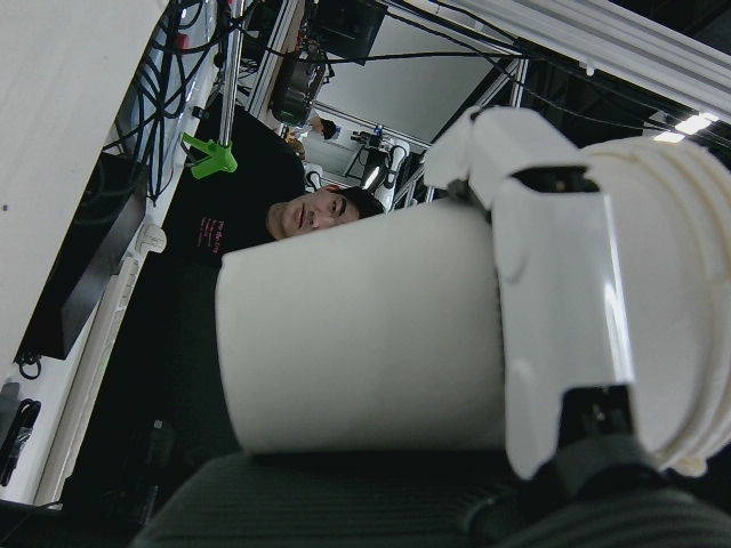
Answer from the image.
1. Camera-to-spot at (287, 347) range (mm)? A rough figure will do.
About 110 millimeters
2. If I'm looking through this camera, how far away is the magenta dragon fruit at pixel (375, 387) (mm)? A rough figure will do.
The camera can't see the magenta dragon fruit from here.
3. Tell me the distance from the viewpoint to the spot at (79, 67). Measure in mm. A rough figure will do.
About 341 millimeters
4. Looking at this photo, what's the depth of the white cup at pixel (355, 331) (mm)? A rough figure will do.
About 109 millimeters
